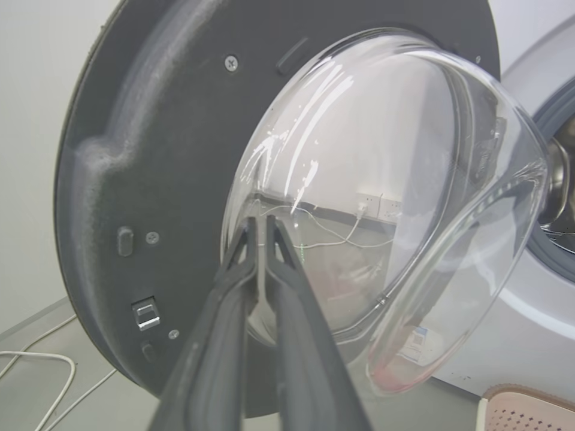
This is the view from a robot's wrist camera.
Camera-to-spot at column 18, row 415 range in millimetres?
483 mm.
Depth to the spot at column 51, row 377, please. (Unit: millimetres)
556 mm.
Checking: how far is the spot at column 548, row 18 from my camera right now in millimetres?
334 mm.
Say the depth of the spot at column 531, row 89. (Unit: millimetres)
383 mm.
